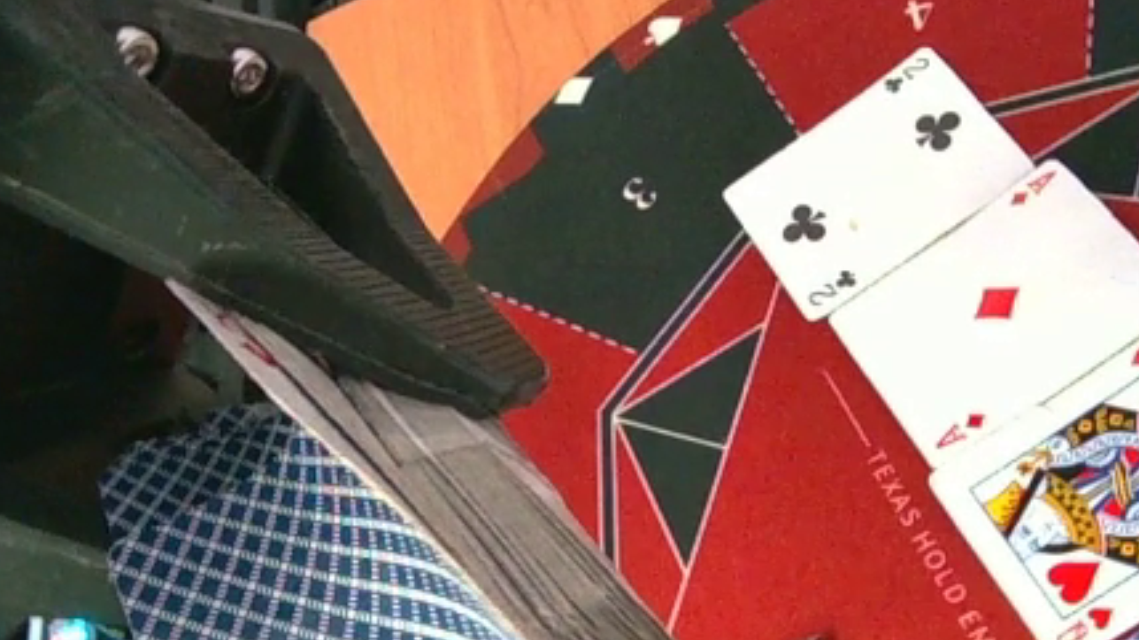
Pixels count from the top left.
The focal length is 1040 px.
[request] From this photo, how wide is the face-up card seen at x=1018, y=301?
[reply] ~5.9 cm
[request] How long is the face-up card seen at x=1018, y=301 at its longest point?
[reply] ~8.5 cm
